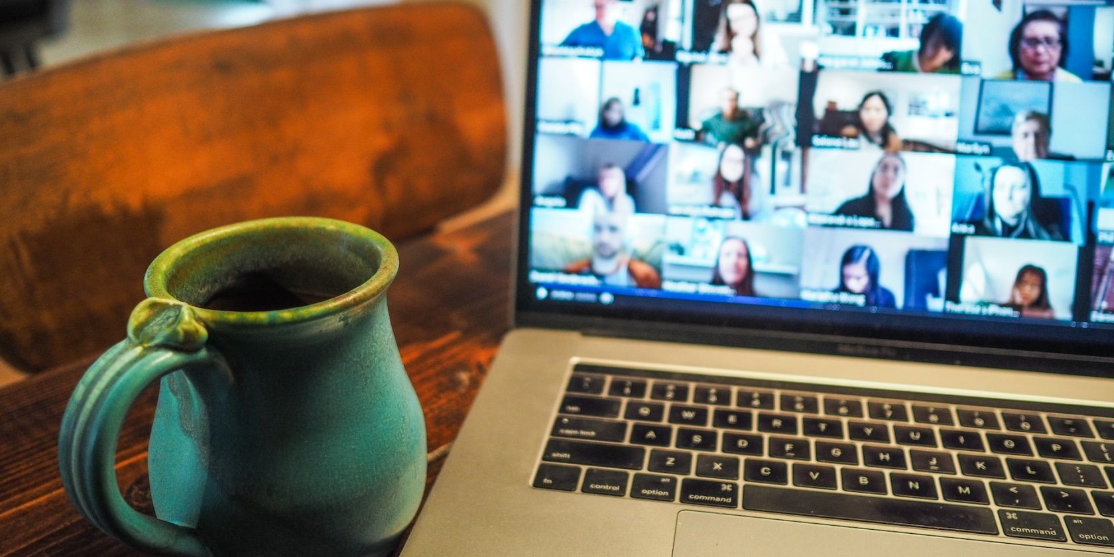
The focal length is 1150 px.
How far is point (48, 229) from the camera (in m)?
0.661
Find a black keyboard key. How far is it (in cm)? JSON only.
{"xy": [870, 508], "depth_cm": 41.7}
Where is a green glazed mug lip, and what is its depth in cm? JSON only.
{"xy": [278, 315], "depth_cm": 34.4}
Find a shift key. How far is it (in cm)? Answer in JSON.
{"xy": [594, 455], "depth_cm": 44.8}
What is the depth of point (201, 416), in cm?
36.2
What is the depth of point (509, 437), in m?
0.463
